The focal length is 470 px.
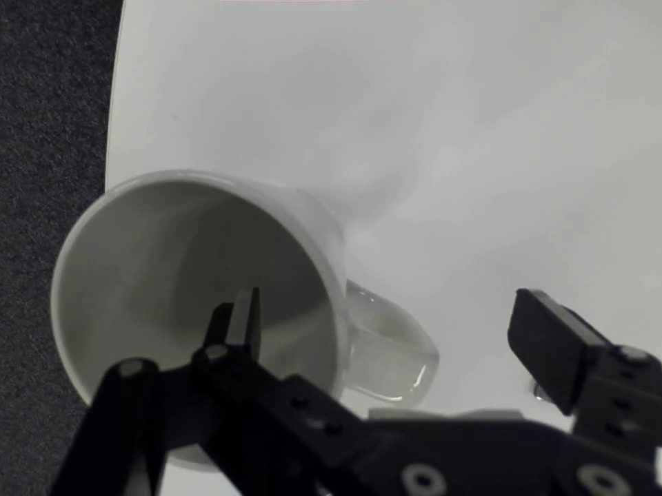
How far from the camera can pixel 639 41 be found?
196mm

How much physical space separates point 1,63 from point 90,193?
1.127ft

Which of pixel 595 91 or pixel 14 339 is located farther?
pixel 14 339

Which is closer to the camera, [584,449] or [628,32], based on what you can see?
[584,449]

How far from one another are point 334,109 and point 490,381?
148mm

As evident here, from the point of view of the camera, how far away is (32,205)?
105.8 cm

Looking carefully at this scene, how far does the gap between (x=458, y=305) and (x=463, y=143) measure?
0.074 metres

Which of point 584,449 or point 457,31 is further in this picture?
point 457,31

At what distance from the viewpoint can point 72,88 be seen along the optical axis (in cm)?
98.1

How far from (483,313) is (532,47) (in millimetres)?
116

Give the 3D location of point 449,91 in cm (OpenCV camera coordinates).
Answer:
(5.1, -6.7, 20.8)

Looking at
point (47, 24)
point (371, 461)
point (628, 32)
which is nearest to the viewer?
point (371, 461)

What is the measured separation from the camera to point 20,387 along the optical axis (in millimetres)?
1181

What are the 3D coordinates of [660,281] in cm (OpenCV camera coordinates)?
(13.9, 1.4, 21.4)

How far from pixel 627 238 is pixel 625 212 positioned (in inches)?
0.43

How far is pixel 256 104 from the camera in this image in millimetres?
219

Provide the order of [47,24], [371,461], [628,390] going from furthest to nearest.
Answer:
1. [47,24]
2. [628,390]
3. [371,461]

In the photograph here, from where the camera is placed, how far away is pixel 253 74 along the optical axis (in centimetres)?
21.7

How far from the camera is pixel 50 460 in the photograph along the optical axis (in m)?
1.222

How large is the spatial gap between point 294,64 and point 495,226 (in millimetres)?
116

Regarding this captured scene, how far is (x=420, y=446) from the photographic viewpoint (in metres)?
0.081

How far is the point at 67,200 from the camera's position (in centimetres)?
104.3

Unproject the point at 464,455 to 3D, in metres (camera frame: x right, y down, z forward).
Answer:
(0.022, 0.035, 0.082)
